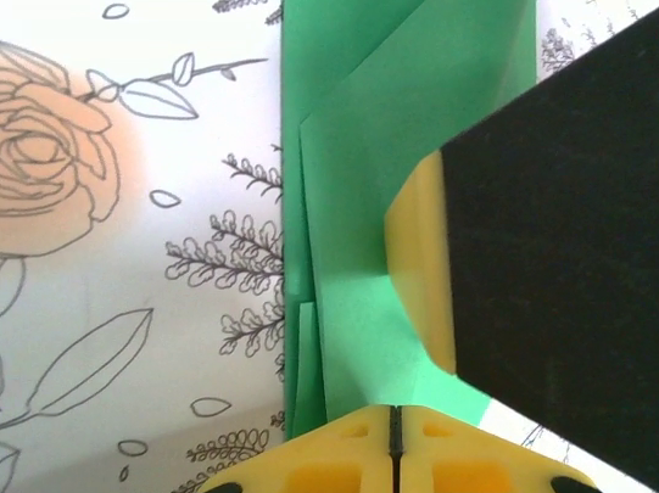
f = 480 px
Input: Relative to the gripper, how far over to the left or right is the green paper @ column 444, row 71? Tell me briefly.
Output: 0.013 m right, more or less.
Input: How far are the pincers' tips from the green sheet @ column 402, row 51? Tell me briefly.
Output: 0.086 m from the fingertips.
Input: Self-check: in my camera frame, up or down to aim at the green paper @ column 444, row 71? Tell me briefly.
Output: The answer is up.
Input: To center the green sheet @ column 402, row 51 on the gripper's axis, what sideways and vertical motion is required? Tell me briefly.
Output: The gripper should go 0.002 m right and 0.066 m up.
